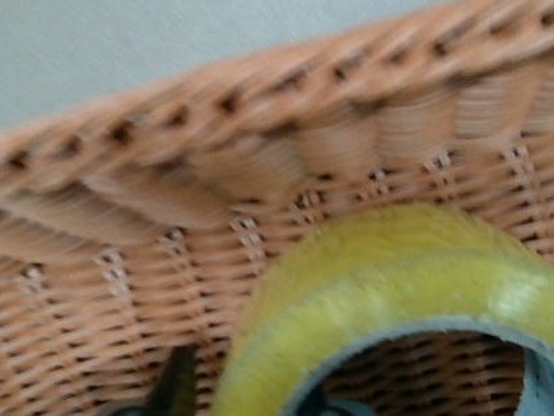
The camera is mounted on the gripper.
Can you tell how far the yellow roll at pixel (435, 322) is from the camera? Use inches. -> 4.3in
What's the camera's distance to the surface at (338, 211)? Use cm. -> 16.3cm
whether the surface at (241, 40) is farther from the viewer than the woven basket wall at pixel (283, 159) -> yep
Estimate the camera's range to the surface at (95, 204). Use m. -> 0.129m
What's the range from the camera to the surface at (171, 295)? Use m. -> 0.170m
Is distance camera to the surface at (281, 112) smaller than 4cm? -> nope
